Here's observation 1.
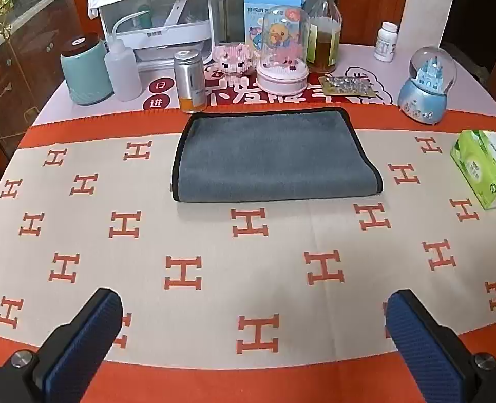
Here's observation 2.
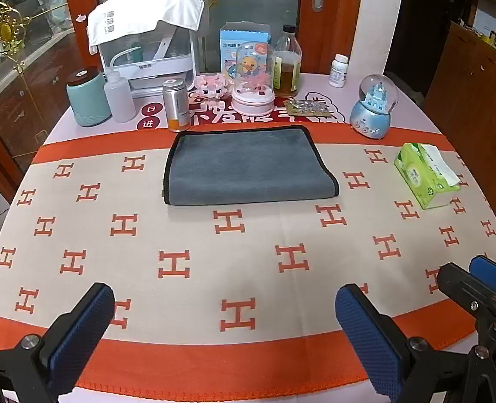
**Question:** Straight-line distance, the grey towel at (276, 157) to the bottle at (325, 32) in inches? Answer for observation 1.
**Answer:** 13

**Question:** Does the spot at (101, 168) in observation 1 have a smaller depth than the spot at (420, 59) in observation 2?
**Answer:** Yes.

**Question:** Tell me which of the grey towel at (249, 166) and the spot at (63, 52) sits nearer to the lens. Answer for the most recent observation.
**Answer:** grey towel at (249, 166)

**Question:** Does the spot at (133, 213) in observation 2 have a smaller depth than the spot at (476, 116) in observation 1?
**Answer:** Yes.

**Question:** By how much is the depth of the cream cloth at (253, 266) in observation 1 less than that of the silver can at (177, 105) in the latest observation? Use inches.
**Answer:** 5

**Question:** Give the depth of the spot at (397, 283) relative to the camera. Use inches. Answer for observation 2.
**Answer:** 14

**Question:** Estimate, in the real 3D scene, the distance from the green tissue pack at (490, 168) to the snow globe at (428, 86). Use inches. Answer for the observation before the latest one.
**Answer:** 8

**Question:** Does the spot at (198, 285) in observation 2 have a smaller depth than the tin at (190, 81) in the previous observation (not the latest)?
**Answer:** Yes.

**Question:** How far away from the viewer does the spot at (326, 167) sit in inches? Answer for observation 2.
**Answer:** 20

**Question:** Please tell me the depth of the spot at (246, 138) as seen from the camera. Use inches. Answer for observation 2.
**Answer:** 21

